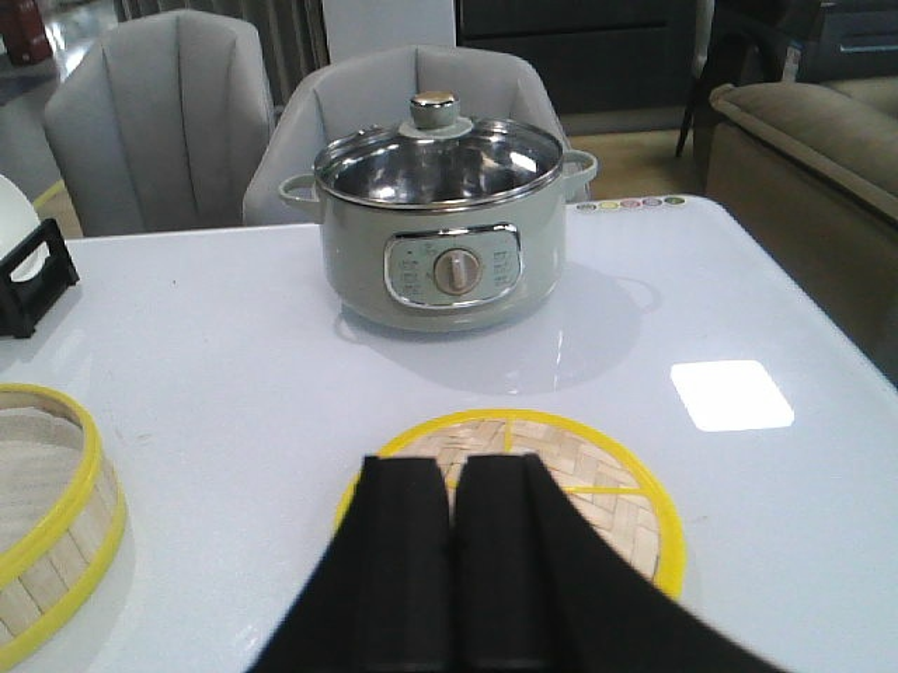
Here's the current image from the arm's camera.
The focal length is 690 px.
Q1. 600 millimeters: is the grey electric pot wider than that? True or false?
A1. False.

